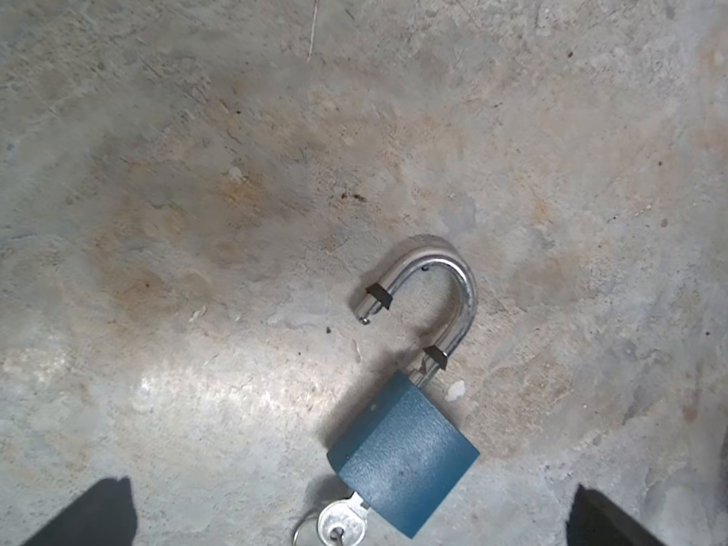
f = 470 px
How should I move, left or right, to get my gripper in line with the blue padlock near (x=402, y=456)? Tell me briefly.
Going by the photo, right.
How far is the blue padlock near (x=402, y=456) in front of your fingers, counting only the direction they point? Tell me briefly.
About 5.2 centimeters, forward only.
